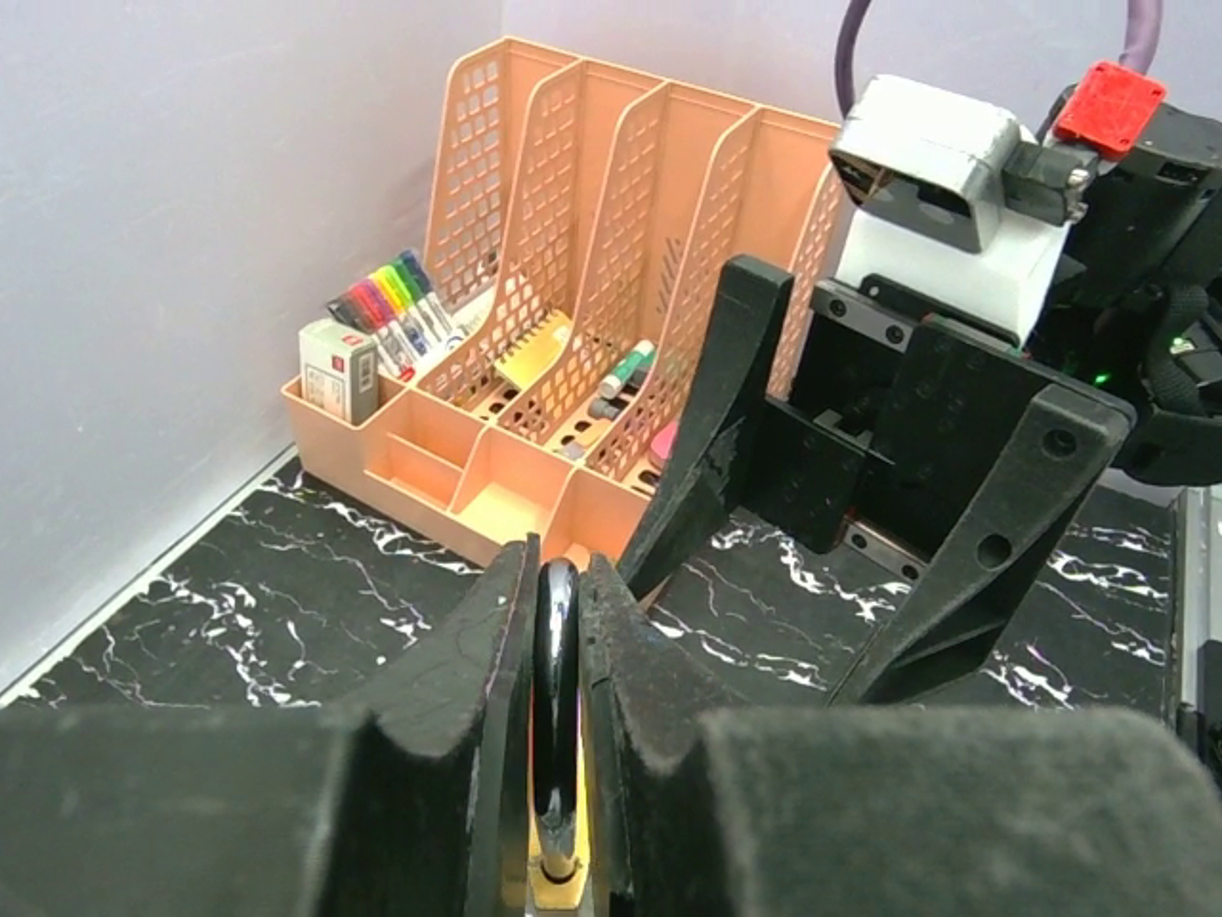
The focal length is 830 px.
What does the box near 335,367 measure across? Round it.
Approximately 6 cm.
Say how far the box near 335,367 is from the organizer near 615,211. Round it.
Approximately 26 cm.
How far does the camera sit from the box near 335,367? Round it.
Approximately 65 cm.
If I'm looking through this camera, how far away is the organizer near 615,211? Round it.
Approximately 69 cm.
